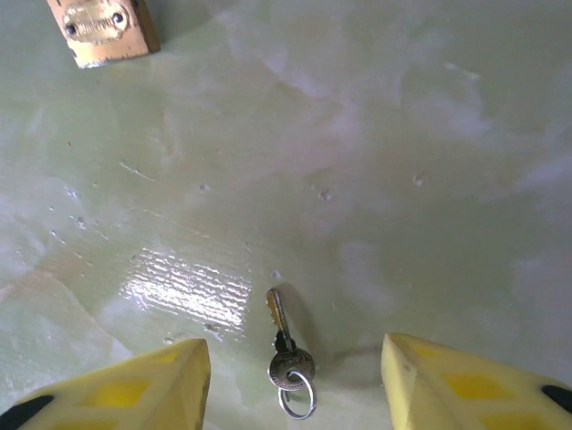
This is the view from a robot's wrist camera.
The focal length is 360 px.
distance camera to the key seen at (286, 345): 119 millimeters.
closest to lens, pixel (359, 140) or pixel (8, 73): Pixel (359, 140).
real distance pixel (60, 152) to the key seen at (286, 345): 112 millimeters.
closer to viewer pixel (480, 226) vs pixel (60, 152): Pixel (480, 226).
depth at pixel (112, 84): 130 millimeters.
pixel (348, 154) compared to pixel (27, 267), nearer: Pixel (348, 154).
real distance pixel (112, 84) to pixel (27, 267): 82 millimeters.
